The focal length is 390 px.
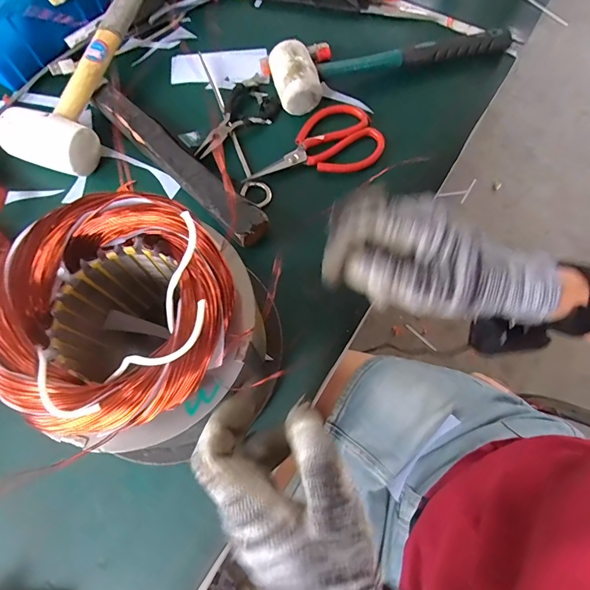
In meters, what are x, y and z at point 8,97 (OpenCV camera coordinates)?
(-0.347, -0.239, 0.473)

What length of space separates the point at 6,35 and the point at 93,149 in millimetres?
170

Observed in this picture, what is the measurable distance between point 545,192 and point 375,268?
1207 mm

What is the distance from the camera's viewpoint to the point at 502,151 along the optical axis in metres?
1.246

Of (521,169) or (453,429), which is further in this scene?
(521,169)

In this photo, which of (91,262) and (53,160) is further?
(53,160)

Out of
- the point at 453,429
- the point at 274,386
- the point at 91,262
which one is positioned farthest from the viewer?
the point at 453,429

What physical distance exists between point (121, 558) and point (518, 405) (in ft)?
1.519

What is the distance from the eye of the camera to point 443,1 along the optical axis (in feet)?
1.794

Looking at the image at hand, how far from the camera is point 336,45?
0.533 m

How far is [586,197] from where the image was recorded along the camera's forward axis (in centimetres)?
115.9

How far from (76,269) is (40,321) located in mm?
39

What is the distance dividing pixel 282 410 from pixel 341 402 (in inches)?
7.89

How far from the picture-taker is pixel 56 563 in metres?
0.313

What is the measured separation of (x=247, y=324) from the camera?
325mm

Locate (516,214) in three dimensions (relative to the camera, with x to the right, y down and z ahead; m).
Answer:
(0.690, -0.252, 1.219)

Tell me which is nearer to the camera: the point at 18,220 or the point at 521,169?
the point at 18,220

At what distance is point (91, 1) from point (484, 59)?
49.7cm

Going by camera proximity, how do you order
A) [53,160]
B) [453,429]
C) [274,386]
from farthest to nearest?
1. [453,429]
2. [53,160]
3. [274,386]

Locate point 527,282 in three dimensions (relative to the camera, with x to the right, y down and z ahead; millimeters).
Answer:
(152, -8, 255)

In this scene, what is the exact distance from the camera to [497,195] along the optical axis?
1.229 metres

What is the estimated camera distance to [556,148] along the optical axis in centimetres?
132.3

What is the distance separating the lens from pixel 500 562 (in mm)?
263
